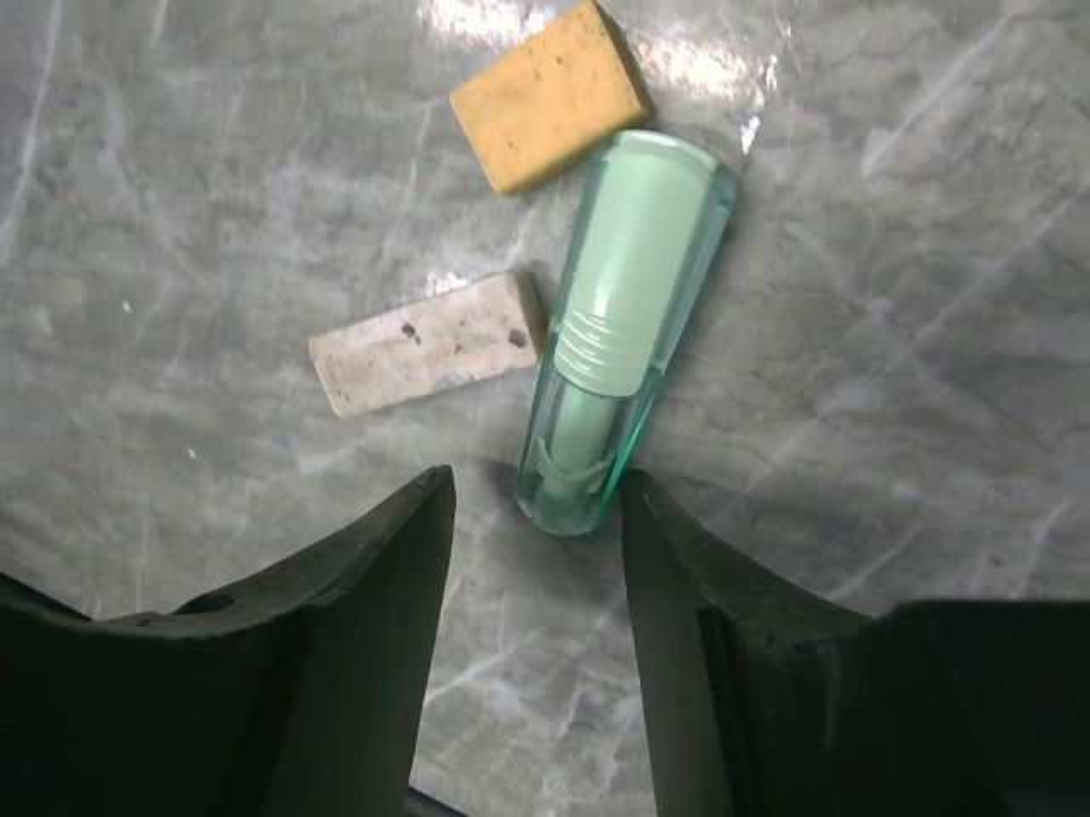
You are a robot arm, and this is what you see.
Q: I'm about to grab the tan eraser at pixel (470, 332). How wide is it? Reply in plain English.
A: Roughly 0.8 inches.
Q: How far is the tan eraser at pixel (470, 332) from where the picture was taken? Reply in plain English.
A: That's 5.6 inches.
